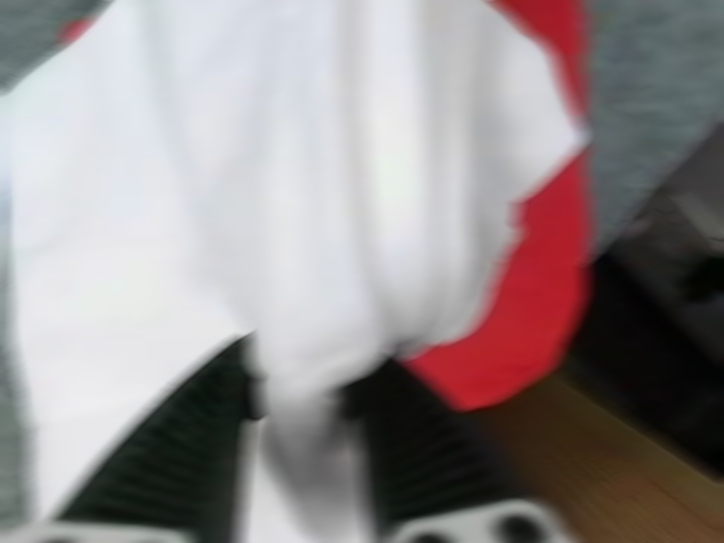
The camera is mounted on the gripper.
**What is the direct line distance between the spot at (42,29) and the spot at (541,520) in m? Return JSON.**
{"result_m": 0.230}

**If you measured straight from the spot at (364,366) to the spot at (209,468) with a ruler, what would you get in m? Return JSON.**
{"result_m": 0.038}

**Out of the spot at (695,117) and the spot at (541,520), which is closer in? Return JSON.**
{"result": "spot at (541,520)"}

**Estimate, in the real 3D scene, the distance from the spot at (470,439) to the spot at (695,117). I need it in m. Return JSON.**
{"result_m": 0.260}

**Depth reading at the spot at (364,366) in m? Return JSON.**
{"result_m": 0.117}

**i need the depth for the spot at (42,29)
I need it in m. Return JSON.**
{"result_m": 0.211}

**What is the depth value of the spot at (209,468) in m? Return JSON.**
{"result_m": 0.090}

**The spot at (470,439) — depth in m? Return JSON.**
{"result_m": 0.097}

